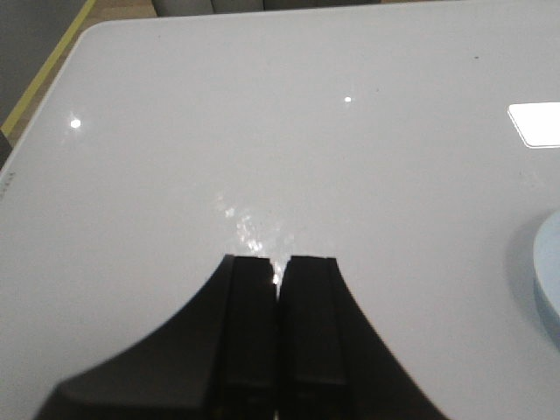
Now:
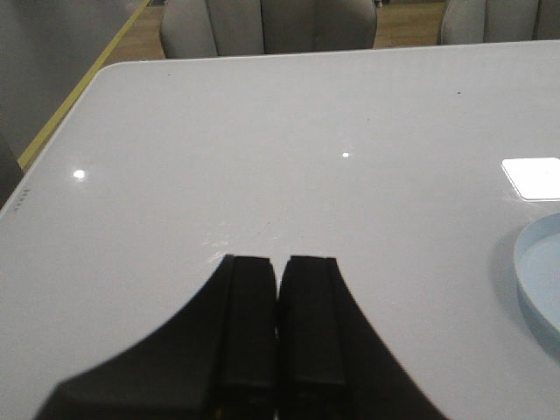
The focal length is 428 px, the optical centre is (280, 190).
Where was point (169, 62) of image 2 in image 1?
[160, 21]
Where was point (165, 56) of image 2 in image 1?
[156, 13]
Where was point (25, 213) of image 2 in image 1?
[13, 198]
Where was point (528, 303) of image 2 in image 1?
[546, 301]
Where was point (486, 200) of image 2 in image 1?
[503, 183]
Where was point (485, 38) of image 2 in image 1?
out of view
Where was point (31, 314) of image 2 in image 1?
[24, 312]
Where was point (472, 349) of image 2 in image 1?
[487, 352]
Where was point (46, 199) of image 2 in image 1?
[34, 181]
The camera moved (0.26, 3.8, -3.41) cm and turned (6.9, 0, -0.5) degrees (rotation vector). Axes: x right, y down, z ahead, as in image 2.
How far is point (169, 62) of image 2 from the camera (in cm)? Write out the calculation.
Match in image 1: (160, 21)
Lens distortion: small
Corrected for the turn = (160, 21) rotated by (-6.9, 0, 0.5) degrees = (166, 77)
Shift in y = 77 − 62 = 15 px
Pixels from centre = 77 − 190 = -113 px
Depth = (focal length × move down − pixels from centre × move ahead) ÷ shift = (428 × 3.8 − (-113) × (-3.41)) ÷ 15 = (1626.4 − 385.33) ÷ 15 = 1241.07 ÷ 15 = 82.7 cm
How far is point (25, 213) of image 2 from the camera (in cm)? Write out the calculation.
Match in image 1: (13, 198)
Lens distortion: small
Corrected for the turn = (13, 198) rotated by (-6.9, 0, 0.5) degrees = (10, 248)
Shift in y = 248 − 213 = 35 px
Pixels from centre = 248 − 190 = 58 px
Depth = (focal length × move down − pixels from centre × move ahead) ÷ shift = (428 × 3.8 − 58 × (-3.41)) ÷ 35 = (1626.4 − (-197.78)) ÷ 35 = 1824.18 ÷ 35 = 52.1 cm
